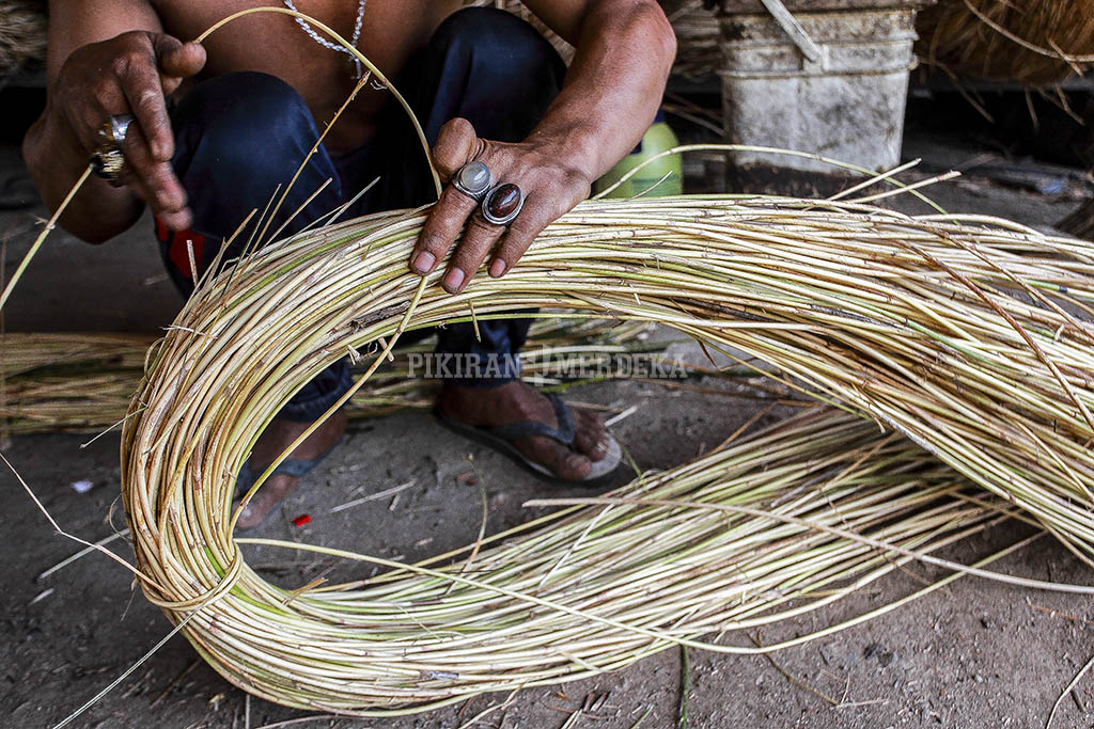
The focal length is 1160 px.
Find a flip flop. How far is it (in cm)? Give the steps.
Location: (536, 427)
Edge pixels: (434, 414), (622, 462)
Apparent size = sqrt((622 - 434)^2 + (462 - 414)^2) = 194 px
True size: about 23.0 cm
Depth = focal length * true size / apparent size = 1160 * 23.0 / 194 = 137.5 cm
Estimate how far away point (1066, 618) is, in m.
1.108
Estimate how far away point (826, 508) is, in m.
1.192
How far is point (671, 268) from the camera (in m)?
1.023
